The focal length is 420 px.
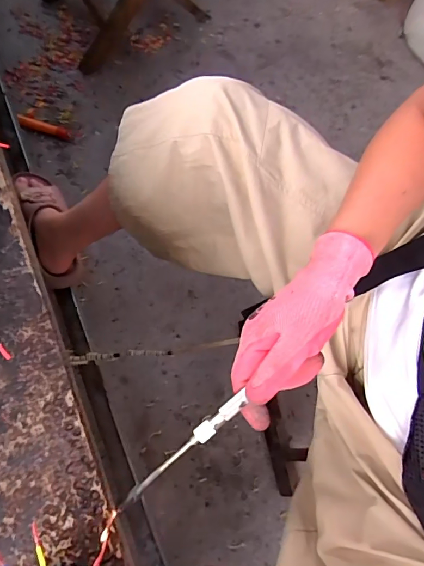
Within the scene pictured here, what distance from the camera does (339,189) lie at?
0.502 meters

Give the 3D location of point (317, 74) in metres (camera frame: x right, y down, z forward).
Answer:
(0.287, -0.581, 1.174)

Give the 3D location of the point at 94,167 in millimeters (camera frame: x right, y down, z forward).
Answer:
(-297, -289, 1015)

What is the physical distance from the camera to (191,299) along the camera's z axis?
3.142 feet

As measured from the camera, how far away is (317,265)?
0.335 meters

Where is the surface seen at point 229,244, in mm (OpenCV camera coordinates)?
(25, -60, 640)

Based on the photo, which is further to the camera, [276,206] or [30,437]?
[276,206]

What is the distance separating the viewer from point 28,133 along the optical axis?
1.011m

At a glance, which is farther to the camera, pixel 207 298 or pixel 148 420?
pixel 207 298

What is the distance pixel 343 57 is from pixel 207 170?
2.973 feet

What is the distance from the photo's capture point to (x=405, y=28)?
125.0 centimetres

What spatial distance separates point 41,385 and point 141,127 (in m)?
0.380

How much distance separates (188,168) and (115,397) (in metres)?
0.545

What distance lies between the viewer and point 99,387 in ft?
2.509

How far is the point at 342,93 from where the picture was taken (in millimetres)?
1173

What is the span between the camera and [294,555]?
43.2cm

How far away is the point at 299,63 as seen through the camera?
1.167m

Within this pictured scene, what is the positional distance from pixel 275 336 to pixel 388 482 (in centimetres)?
21.1

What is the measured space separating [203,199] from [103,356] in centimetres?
31.1

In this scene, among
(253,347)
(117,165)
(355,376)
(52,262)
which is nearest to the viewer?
(253,347)

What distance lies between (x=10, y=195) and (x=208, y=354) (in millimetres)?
589

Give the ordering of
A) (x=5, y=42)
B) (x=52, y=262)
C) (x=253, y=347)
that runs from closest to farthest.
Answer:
1. (x=253, y=347)
2. (x=52, y=262)
3. (x=5, y=42)

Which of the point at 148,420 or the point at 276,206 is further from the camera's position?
the point at 148,420
